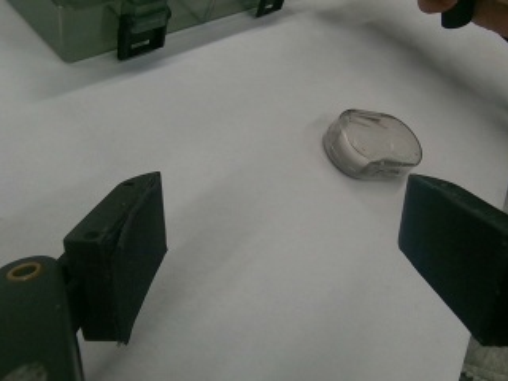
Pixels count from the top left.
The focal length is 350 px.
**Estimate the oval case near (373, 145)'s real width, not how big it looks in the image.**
4.4 cm

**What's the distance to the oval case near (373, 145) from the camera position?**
20.0 cm

